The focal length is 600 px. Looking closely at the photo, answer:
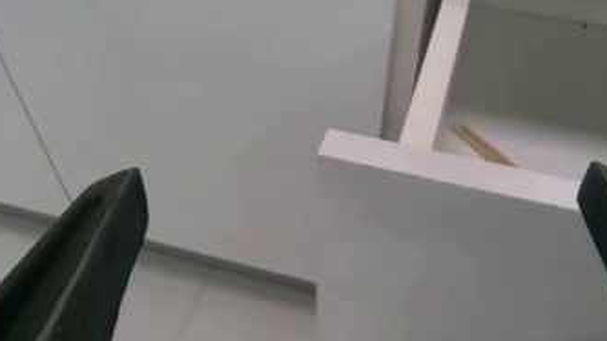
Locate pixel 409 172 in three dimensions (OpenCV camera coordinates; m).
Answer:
(0.041, 0.001, 0.228)

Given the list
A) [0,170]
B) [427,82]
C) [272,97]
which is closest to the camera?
[427,82]

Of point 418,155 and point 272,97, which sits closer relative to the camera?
point 418,155

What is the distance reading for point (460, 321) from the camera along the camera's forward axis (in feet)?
0.990

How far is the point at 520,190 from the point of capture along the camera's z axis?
8.73 inches

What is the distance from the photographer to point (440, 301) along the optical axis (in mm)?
293

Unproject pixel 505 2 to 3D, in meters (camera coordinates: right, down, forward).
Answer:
(0.220, -0.182, 0.651)

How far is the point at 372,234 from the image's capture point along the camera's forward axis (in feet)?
0.869

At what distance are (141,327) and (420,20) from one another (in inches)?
22.77

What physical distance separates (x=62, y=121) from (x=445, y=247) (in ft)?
1.615

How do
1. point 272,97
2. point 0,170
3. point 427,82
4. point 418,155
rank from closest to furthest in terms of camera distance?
point 418,155 → point 427,82 → point 272,97 → point 0,170

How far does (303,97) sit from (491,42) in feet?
0.750

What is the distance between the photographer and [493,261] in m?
0.256

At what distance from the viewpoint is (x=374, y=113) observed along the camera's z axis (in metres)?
0.501

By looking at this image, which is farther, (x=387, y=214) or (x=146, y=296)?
(x=146, y=296)

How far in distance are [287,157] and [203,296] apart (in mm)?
345

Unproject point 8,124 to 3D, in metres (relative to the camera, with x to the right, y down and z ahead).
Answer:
(-0.324, -0.049, 0.661)

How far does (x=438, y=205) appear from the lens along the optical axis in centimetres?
23.7

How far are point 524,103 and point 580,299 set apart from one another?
0.324m

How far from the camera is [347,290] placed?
12.21 inches

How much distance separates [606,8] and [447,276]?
1.578ft

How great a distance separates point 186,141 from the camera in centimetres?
59.5

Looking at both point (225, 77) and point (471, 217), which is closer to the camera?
point (471, 217)
